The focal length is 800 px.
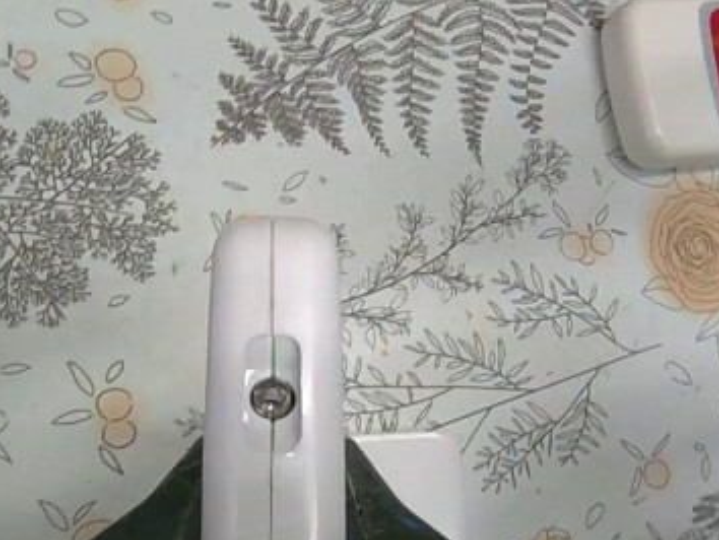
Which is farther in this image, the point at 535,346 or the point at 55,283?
the point at 535,346

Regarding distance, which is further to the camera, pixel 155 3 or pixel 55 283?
pixel 155 3

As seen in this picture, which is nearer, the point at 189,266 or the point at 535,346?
the point at 189,266

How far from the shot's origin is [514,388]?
9.67 inches

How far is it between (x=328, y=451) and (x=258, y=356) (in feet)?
0.045

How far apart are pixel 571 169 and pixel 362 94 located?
7.2 centimetres

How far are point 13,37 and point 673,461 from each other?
236 mm

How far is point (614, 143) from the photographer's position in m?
0.274

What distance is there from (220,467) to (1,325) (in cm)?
14.1

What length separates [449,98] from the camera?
0.258 meters

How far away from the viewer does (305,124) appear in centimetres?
24.1

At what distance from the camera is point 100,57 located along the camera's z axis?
0.226 m

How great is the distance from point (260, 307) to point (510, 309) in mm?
167

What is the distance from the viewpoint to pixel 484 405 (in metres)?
0.242

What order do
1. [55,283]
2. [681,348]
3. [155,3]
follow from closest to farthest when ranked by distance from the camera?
[55,283] < [155,3] < [681,348]

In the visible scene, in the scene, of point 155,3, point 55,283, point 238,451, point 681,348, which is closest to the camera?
point 238,451

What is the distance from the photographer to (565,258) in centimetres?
26.0

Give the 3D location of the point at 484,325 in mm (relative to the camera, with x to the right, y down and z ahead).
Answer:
(38, 17, 247)

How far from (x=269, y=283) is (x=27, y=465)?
0.137 meters

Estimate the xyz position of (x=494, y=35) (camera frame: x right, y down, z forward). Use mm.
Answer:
(42, -74, 267)

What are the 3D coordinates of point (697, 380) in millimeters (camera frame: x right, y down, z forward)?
(110, 36, 266)

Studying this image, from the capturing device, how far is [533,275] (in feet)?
0.837

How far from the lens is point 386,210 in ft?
0.801
